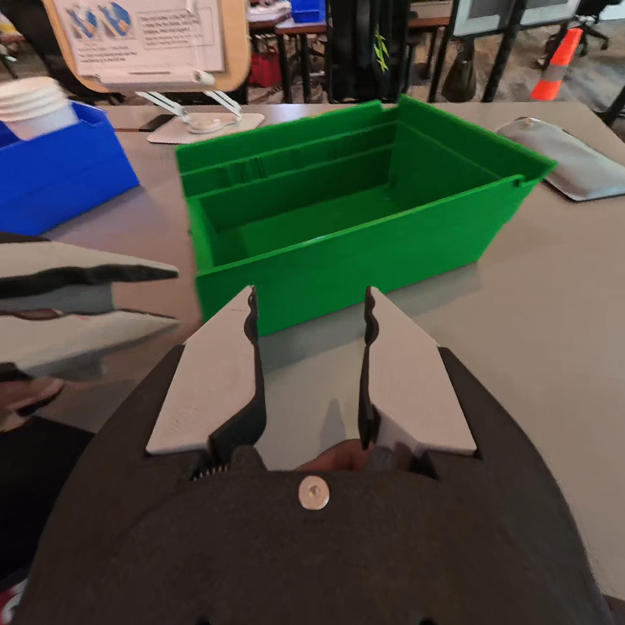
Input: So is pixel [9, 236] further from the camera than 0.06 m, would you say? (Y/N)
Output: Y
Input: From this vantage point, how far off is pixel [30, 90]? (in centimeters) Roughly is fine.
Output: 34
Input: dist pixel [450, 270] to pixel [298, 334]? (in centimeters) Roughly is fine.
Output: 17
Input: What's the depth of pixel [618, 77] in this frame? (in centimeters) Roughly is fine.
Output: 266
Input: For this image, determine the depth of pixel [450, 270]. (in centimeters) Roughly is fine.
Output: 27
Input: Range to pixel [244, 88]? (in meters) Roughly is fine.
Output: 2.30
